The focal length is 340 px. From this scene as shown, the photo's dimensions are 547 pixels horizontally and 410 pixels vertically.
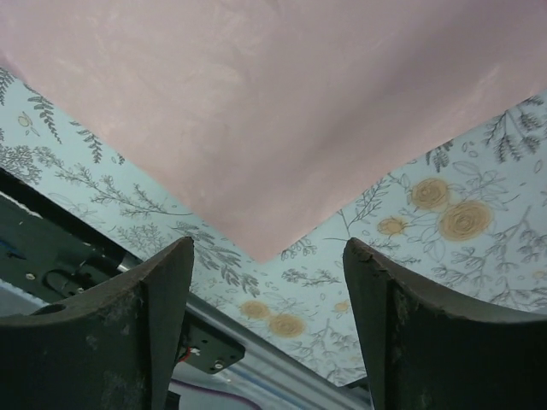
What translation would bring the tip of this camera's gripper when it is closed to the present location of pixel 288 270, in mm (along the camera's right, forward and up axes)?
(17, 159, -41)

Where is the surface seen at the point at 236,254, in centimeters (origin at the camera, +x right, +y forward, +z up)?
(-3.2, 30.3, -4.3)

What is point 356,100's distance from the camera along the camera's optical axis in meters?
0.216

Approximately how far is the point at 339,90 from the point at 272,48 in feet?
0.163

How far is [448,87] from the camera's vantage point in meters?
0.207

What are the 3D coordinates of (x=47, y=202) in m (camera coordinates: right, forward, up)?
(-0.195, 0.288, 0.003)

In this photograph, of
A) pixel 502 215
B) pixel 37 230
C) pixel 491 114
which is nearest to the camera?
pixel 491 114

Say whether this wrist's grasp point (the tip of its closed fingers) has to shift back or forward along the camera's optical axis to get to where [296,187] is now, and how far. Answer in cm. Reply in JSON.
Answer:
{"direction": "forward", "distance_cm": 10.8}

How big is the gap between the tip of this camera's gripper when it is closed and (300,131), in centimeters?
10.9

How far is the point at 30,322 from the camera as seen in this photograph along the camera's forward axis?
0.060 metres

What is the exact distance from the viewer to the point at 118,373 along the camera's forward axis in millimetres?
77

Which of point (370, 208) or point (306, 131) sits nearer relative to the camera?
point (306, 131)

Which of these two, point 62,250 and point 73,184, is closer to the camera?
point 73,184

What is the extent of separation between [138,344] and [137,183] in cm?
20.0

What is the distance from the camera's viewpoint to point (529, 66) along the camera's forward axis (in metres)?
0.196

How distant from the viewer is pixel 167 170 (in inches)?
10.14

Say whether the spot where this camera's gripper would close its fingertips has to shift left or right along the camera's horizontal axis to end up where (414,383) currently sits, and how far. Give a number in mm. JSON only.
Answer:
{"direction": "right", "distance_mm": 36}

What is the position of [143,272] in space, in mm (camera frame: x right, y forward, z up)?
(-39, 102, -20)

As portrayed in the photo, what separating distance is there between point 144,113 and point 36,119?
8.3 cm

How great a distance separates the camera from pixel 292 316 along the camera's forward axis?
0.347 meters

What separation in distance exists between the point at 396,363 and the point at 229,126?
0.185 m

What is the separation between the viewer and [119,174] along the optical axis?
0.263 m

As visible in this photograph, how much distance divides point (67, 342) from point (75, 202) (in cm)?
26.3

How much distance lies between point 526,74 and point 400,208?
114mm

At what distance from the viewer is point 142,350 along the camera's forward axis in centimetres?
9.0

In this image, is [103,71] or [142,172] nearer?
[103,71]

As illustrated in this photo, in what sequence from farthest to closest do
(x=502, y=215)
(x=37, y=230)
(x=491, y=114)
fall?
(x=37, y=230), (x=502, y=215), (x=491, y=114)
